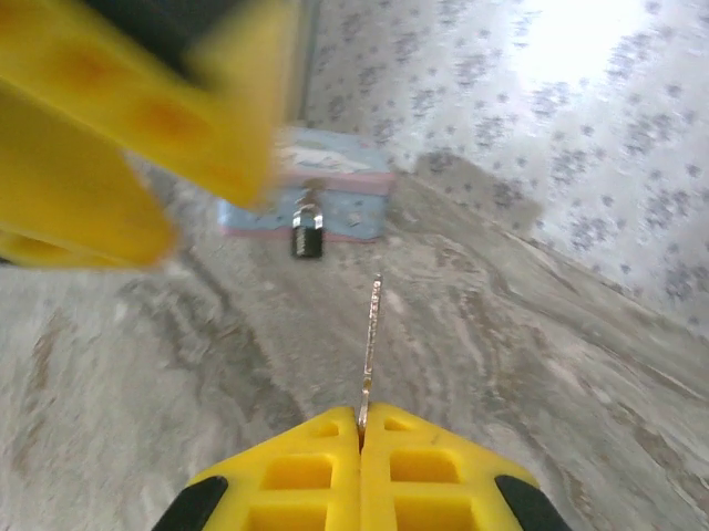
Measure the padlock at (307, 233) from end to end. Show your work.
Physical size: about 5.2 cm
Endpoints: (307, 204), (307, 258)
Apparent size = 258 - 204 = 54 px
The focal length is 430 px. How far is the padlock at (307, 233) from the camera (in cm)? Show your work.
Depth = focal length * physical size / apparent size = 430 * 5.2 / 54 = 41.4 cm
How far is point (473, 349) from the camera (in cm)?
36.5
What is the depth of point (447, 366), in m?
0.341
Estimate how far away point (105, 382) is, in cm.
26.6
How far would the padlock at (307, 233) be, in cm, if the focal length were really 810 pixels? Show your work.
Depth = focal length * physical size / apparent size = 810 * 5.2 / 54 = 78.0 cm
